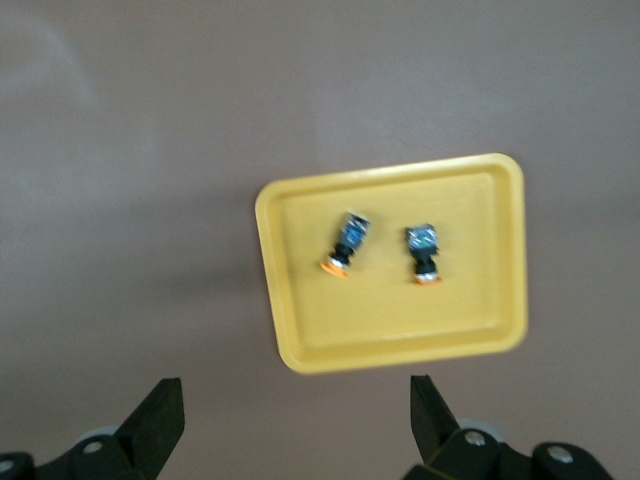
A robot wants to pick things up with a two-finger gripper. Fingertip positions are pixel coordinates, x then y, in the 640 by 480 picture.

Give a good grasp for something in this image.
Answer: [[402, 258], [443, 252]]

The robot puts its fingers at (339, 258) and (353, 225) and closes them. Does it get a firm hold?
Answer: No

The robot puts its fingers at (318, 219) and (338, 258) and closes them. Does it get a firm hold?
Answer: No

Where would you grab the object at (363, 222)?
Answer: [[329, 234], [363, 249]]

